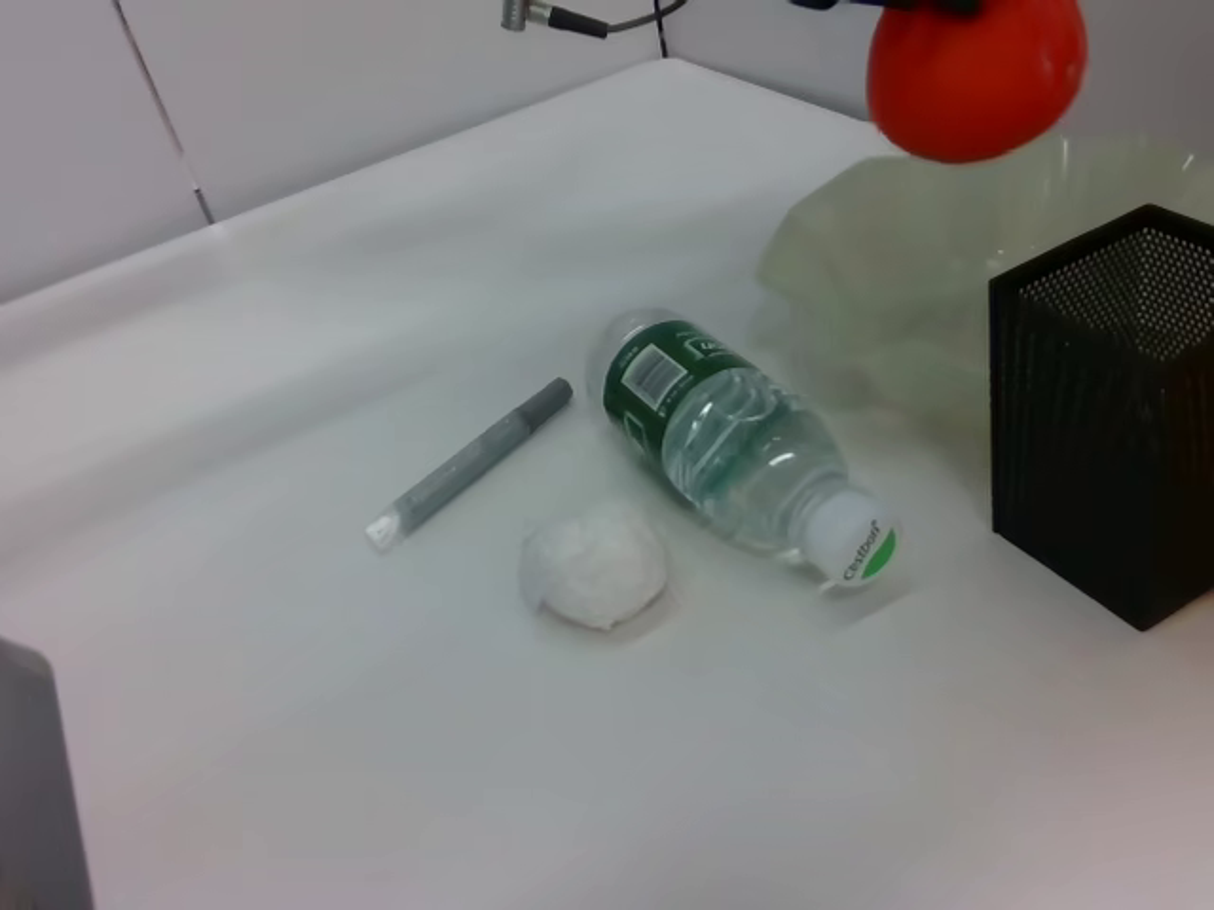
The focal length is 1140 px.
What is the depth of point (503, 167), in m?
0.854
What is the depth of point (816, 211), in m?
0.573
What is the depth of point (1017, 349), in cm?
37.6
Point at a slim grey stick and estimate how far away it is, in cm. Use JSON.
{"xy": [516, 427], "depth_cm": 54.5}
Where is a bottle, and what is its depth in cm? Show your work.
Pixel: (735, 444)
Edges: (691, 502), (796, 397)
Size in pixels = √((796 − 691)² + (502 − 397)²) = 148 px
Physical size ≈ 5.9 cm
Depth = focal length × physical size / size in pixels = 1140 × 5.9 / 148 = 45.4 cm
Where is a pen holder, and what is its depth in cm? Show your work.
Pixel: (1127, 507)
Edges: (1102, 228), (1102, 601)
Size in pixels = 601 − 228 = 373 px
Physical size ≈ 12.7 cm
Depth = focal length × physical size / size in pixels = 1140 × 12.7 / 373 = 38.8 cm
